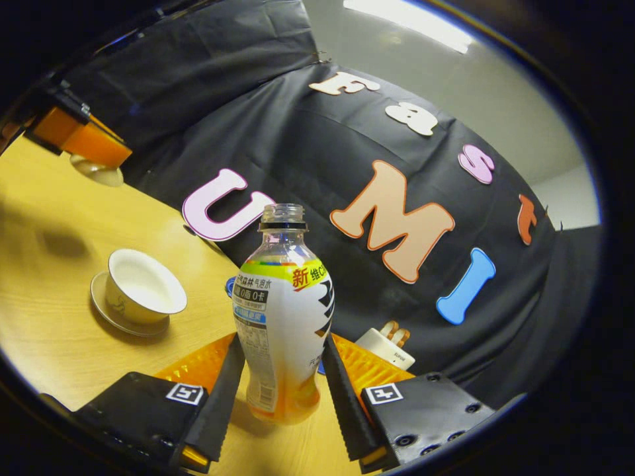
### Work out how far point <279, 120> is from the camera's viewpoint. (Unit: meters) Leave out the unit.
0.67

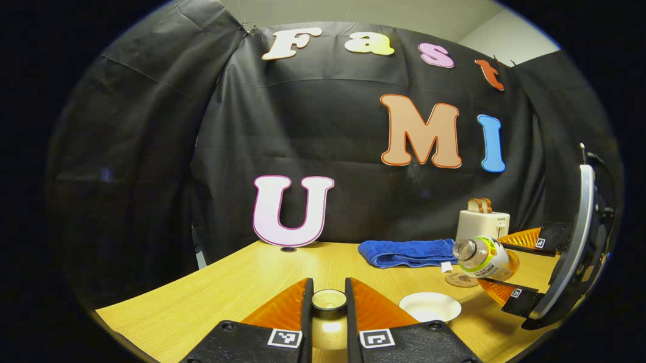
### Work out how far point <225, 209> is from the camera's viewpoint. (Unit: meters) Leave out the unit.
0.65

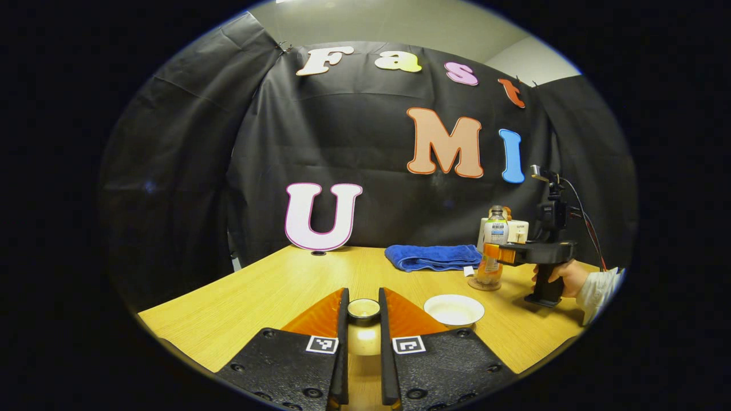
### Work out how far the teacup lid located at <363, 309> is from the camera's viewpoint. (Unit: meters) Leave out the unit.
0.11

